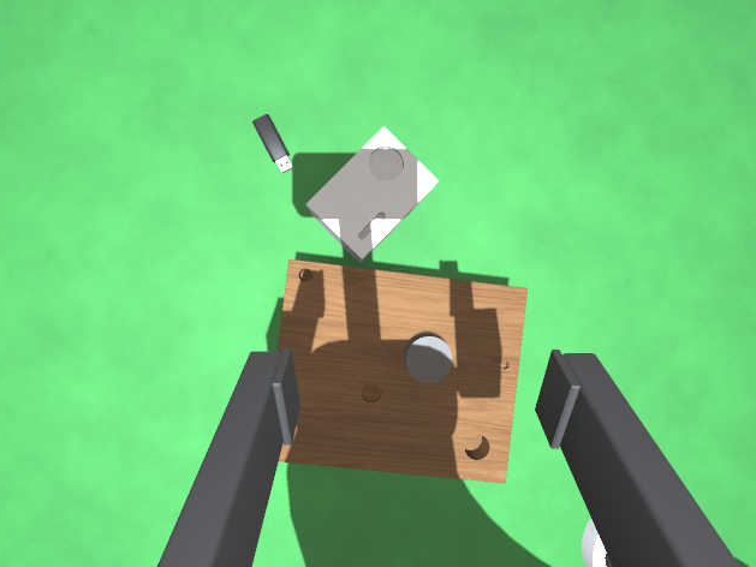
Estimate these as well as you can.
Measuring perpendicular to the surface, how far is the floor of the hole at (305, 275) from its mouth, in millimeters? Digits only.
11

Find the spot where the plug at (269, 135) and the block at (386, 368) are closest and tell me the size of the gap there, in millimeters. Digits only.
82

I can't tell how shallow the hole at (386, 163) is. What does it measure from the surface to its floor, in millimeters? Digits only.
4

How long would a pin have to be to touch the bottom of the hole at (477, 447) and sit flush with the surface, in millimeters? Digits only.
17

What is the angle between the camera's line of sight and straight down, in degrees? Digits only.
4

